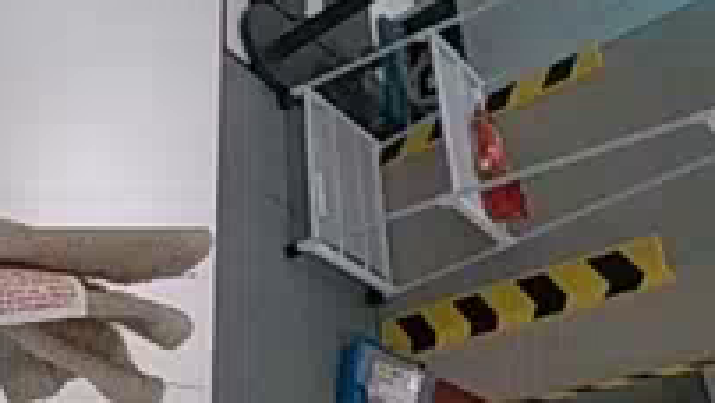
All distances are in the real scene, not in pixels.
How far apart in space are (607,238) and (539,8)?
0.81m

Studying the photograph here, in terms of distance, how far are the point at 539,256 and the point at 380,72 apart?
991mm

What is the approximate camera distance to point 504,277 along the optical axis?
7.093 feet

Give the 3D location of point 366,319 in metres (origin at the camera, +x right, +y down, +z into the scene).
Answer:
(0.020, 0.356, 2.312)

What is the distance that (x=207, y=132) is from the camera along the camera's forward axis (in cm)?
58.0

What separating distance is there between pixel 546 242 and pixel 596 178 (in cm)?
20.2

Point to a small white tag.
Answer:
[23, 295]

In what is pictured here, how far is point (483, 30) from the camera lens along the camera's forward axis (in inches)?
101.49

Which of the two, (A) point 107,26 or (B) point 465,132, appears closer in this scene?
(A) point 107,26

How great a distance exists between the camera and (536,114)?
233.9 cm

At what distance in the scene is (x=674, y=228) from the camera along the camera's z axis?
1.96 metres

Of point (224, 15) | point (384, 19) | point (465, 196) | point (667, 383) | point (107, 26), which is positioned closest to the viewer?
point (107, 26)

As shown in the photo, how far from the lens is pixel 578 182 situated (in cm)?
212.9

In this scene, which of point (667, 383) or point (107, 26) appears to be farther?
point (667, 383)

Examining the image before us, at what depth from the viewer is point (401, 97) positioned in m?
2.68

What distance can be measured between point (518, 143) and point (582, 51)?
12.22 inches

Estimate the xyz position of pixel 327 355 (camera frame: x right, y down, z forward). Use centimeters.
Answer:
(-8.5, 41.7, 206.8)

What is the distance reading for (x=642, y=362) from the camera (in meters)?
2.48
